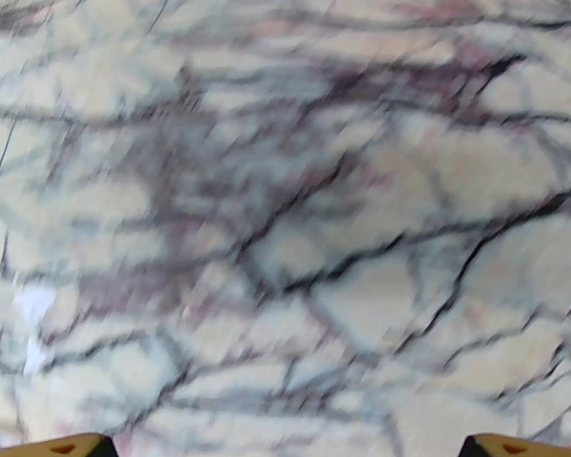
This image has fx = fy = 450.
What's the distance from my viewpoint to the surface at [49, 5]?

0.349 m.

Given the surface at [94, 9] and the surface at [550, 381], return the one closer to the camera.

The surface at [550, 381].

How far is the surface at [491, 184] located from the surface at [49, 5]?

0.418 m.

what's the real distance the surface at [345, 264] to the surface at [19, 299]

0.219 m.

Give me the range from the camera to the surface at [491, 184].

0.278 m.

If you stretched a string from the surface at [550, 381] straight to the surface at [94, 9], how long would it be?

0.463 m.

